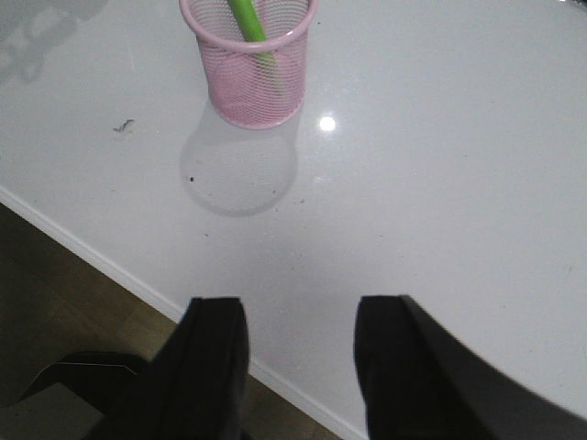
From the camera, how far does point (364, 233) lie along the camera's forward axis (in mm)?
341

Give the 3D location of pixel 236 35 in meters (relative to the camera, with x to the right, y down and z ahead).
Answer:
(-0.042, -0.135, 0.352)

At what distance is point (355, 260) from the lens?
0.333 meters

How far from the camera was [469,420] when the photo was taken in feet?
0.230

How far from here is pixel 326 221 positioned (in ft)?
1.130

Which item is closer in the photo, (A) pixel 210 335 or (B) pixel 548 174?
(A) pixel 210 335

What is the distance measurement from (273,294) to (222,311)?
22.2 centimetres

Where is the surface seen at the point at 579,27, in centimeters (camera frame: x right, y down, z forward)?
(26.5, -16.8, 41.8)

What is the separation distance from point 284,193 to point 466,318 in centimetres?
15.9

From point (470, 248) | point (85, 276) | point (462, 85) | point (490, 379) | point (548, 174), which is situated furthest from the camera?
point (85, 276)

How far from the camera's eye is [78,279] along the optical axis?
1.067 m

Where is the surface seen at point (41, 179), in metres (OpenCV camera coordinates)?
(-0.194, -0.024, 0.355)

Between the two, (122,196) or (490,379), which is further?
(122,196)

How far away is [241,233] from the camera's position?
34.0 cm

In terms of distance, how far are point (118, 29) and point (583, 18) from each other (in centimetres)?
42.8

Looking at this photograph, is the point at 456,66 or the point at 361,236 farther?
the point at 456,66

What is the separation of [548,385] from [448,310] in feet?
0.252

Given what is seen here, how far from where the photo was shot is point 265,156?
1.196 feet

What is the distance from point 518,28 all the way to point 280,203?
0.908ft

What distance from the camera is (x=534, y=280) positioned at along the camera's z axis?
32.8 centimetres

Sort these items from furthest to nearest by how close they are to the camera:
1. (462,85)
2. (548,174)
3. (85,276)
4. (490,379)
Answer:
(85,276) → (462,85) → (548,174) → (490,379)

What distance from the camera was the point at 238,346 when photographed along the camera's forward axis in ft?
0.324

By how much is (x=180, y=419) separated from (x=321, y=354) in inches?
9.69
